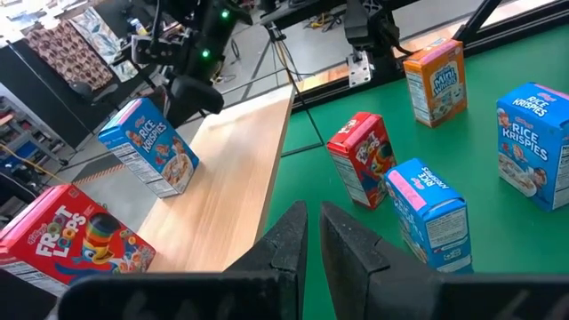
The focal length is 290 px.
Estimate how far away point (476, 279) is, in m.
0.035
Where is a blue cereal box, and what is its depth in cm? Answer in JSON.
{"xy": [139, 136], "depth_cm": 35.0}
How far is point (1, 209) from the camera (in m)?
3.423
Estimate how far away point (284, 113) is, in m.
0.442
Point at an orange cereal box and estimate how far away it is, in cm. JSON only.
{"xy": [433, 67], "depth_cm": 42.9}
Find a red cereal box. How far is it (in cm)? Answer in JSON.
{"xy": [358, 146], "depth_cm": 36.5}
